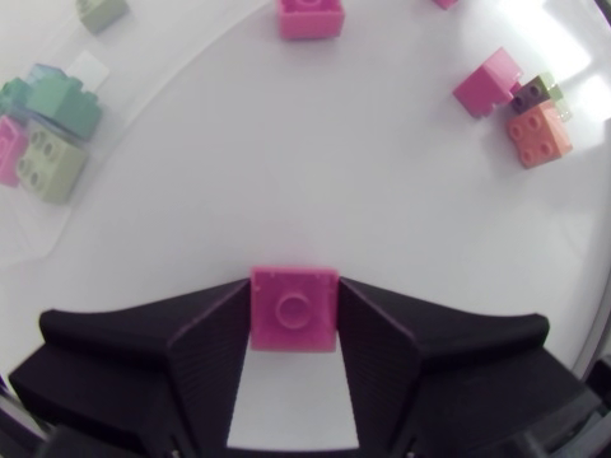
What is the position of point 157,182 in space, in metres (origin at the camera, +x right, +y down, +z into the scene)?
(-0.069, -0.021, 0.120)

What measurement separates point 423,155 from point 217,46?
0.397 feet

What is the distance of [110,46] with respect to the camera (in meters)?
0.120

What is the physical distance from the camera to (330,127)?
5.01 inches

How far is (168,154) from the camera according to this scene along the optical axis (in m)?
0.121

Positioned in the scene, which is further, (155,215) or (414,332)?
(155,215)

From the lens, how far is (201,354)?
5.5cm

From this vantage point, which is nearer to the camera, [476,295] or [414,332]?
[414,332]

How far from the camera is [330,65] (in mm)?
129

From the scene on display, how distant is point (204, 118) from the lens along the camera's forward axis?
0.404 ft

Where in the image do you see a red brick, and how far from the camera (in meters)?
(294, 308), 0.098 meters

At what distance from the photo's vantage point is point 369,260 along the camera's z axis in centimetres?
12.6

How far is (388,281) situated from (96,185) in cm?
15.1

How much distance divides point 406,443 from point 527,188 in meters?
0.160

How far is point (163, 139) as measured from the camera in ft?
0.398

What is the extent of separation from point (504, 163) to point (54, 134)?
0.783ft

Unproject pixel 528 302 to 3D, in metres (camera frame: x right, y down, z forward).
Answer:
(0.135, 0.047, 0.132)

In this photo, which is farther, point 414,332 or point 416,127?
point 416,127
